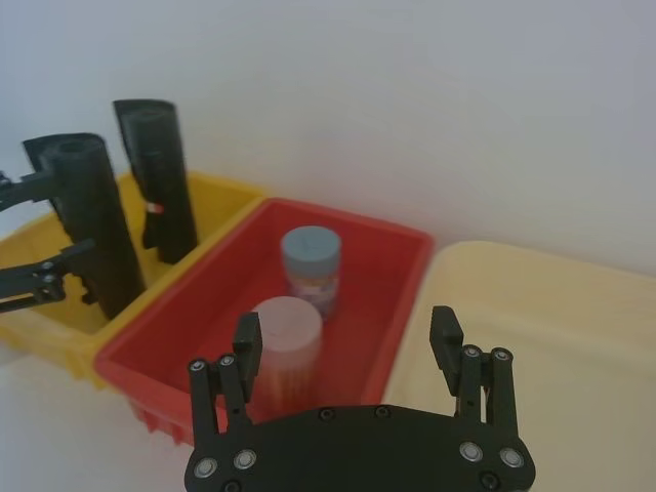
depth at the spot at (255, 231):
400 millimeters
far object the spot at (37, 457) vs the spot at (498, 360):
the spot at (37, 457)
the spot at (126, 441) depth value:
288 millimeters
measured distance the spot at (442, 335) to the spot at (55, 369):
330 millimeters
